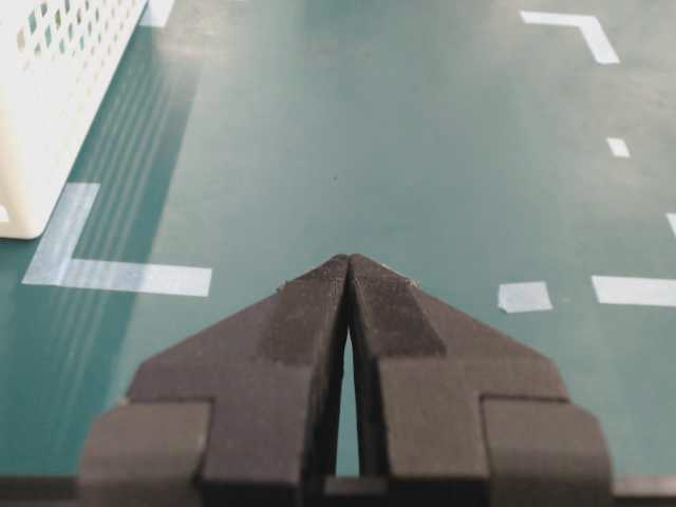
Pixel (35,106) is 64 mm above the tabletop.
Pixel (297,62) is 0 mm above the tabletop.
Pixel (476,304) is 0 mm above the tabletop.
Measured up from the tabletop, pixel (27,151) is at 52 mm.
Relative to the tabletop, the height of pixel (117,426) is 193 mm.
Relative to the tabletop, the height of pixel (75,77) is 43 mm.
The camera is 250 mm above the tabletop.
